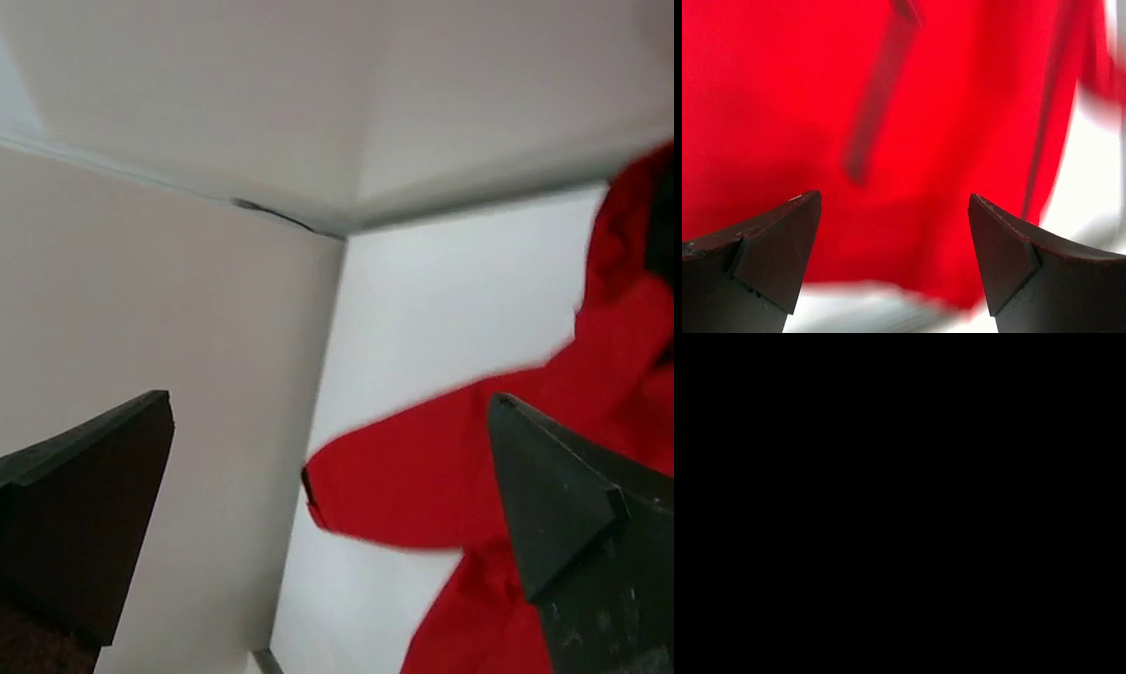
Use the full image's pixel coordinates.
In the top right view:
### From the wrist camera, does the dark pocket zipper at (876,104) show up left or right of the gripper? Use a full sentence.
To reach the dark pocket zipper at (876,104), the hand has to go left.

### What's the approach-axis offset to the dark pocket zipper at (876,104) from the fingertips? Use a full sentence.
The dark pocket zipper at (876,104) lies ahead of the gripper tips, along the gripper axis, by 4.4 inches.

